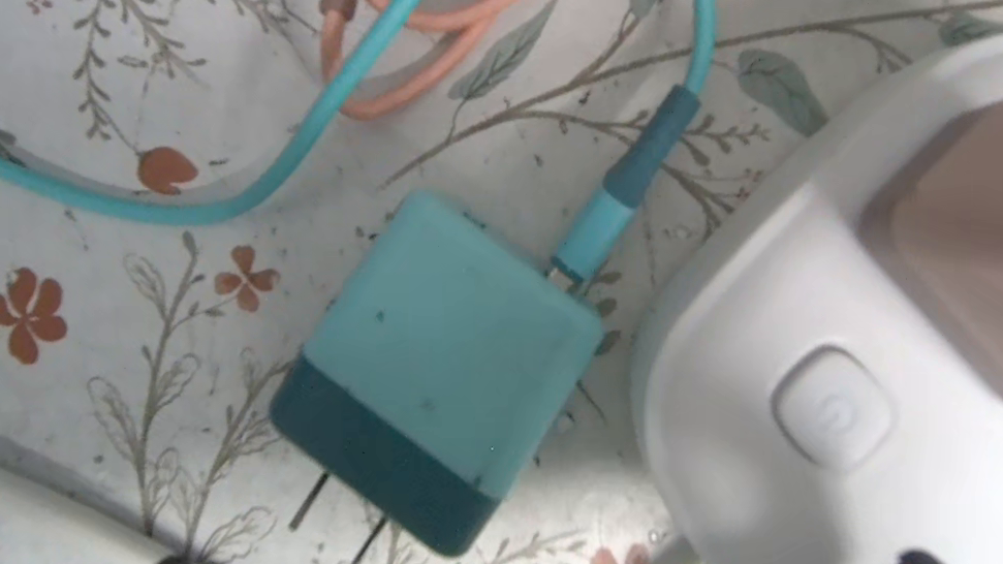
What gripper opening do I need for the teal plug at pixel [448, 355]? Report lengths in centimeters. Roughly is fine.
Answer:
4 centimeters
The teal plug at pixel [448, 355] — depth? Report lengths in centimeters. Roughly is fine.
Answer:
11 centimeters
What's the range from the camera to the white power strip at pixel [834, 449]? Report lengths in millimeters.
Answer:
105 millimeters
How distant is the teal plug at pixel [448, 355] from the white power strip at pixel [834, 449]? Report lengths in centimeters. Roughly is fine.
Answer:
6 centimeters
